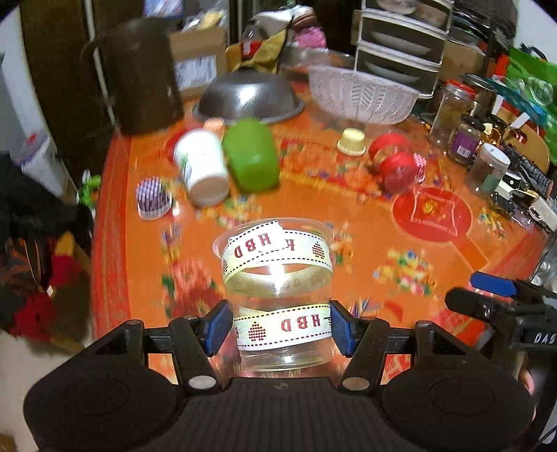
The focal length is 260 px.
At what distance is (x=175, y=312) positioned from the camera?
0.242m

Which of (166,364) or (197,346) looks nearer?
(197,346)

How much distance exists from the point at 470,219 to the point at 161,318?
45.7 cm

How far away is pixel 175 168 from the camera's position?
1.269ft

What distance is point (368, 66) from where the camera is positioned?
1.833 ft

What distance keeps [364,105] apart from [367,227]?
0.251 m

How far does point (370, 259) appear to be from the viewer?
0.939ft

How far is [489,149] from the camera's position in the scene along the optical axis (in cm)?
32.1

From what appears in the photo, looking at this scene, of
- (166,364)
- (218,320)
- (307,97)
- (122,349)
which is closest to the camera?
(122,349)

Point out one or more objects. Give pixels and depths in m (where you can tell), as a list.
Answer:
- clear plastic cup [279, 278]
- green cup [251, 158]: 0.307 m
- red cup [395, 162]: 0.319 m
- clear basket [362, 94]
- orange table [453, 264]: 0.283 m
- upturned steel bowl [247, 97]: 0.458 m

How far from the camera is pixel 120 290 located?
0.825ft

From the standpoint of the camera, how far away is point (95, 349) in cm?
6.7

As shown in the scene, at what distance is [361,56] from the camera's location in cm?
54.2

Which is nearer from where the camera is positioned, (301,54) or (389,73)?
(389,73)

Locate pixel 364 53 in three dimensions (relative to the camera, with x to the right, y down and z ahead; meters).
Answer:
(0.230, -0.516, 0.523)

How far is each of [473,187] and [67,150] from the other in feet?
4.822

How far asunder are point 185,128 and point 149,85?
0.425ft

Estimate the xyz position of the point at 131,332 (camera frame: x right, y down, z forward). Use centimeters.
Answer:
(-5.5, 3.3, 8.2)
